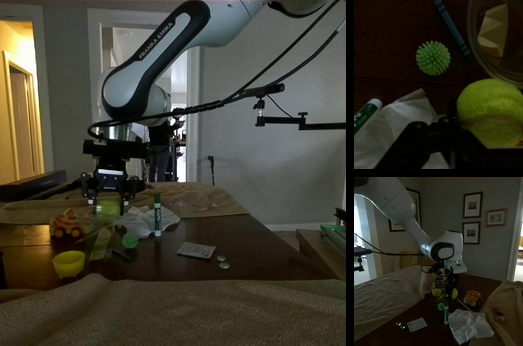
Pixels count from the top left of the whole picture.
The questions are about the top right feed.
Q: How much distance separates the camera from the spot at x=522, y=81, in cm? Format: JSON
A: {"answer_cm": 12.3}
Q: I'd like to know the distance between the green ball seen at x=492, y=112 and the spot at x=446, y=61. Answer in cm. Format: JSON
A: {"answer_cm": 9.4}
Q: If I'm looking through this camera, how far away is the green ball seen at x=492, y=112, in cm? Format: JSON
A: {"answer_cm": 12.6}
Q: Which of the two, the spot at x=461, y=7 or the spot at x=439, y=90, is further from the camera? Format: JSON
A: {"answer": "spot at x=439, y=90"}
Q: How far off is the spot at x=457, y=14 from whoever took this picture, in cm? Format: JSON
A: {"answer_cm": 20.7}
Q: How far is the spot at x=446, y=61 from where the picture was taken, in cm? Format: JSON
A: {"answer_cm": 20.1}
